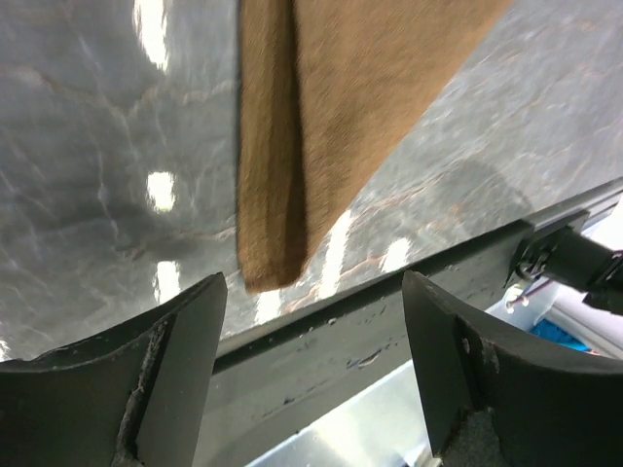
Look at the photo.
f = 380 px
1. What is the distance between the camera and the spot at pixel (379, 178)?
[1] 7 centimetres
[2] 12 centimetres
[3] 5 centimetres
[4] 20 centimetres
4
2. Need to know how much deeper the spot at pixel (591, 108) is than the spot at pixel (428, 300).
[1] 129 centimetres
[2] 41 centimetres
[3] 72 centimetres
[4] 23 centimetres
4
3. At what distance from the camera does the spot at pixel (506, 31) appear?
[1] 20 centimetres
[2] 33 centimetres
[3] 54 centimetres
1
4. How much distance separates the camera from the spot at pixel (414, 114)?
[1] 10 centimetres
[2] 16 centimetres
2
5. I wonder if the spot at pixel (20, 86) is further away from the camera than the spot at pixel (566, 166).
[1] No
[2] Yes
1
